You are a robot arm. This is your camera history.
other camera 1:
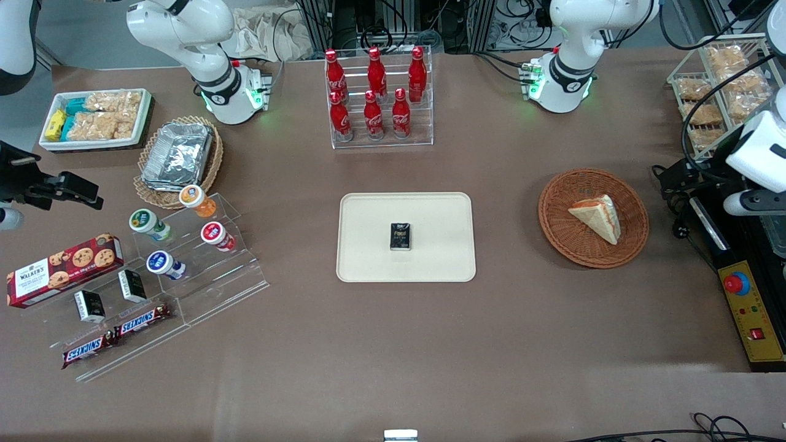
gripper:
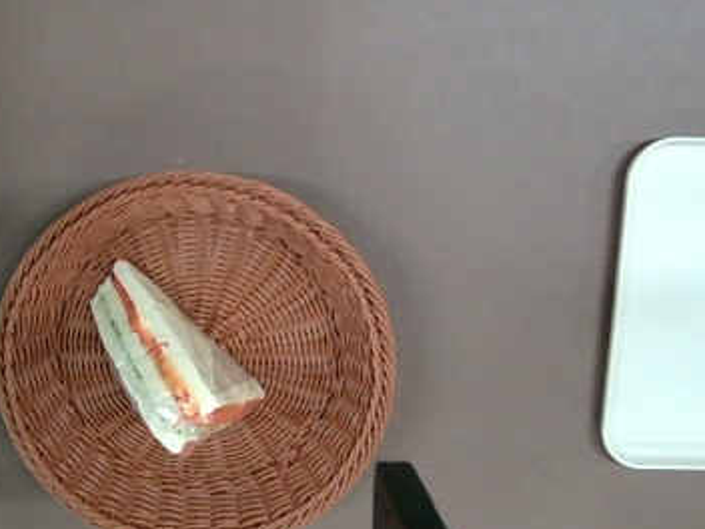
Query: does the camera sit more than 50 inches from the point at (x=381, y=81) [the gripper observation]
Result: no
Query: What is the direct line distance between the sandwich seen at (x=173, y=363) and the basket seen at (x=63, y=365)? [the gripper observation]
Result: 5 inches
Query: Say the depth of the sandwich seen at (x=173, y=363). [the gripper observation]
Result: 20 inches
